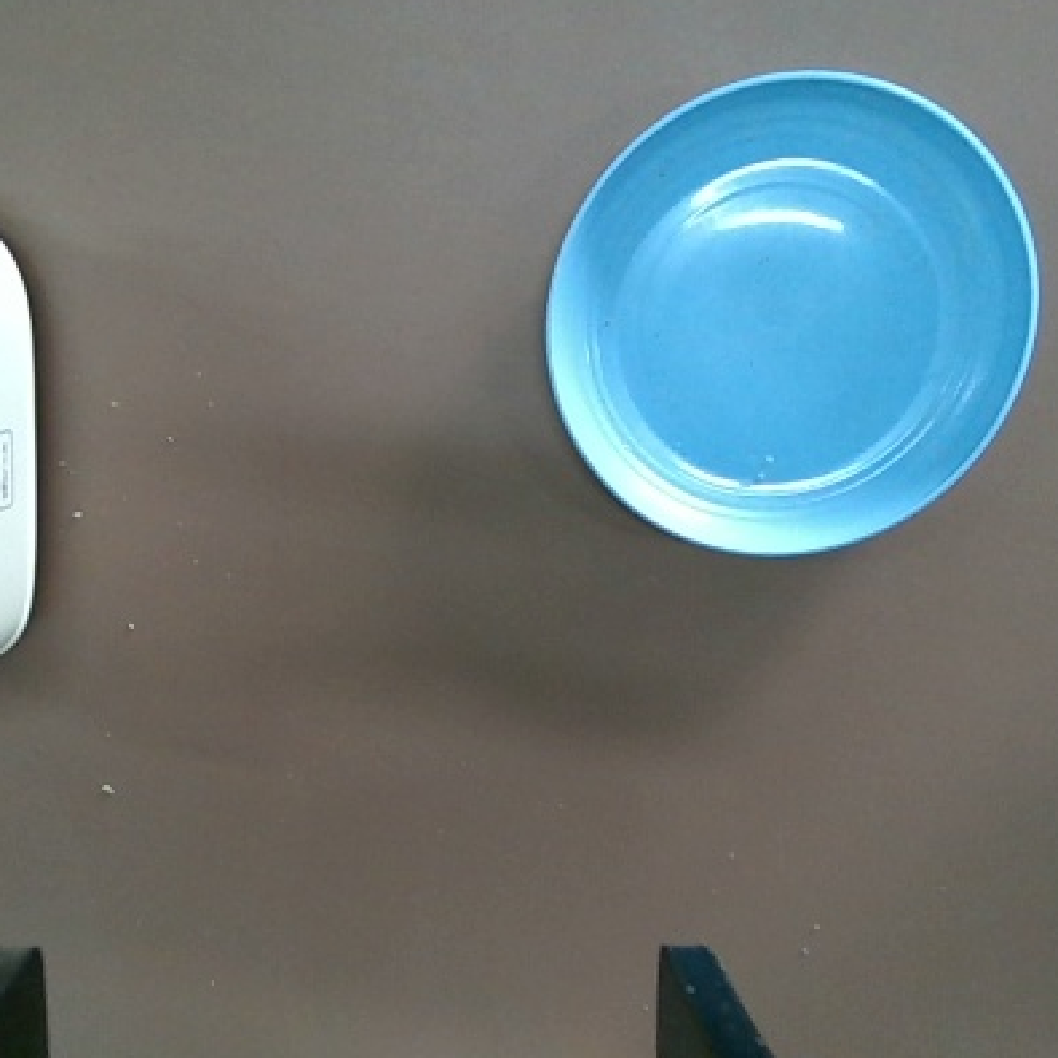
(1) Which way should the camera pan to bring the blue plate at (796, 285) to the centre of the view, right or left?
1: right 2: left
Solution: 1: right
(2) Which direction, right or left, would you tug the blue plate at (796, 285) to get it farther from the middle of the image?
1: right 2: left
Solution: 1: right
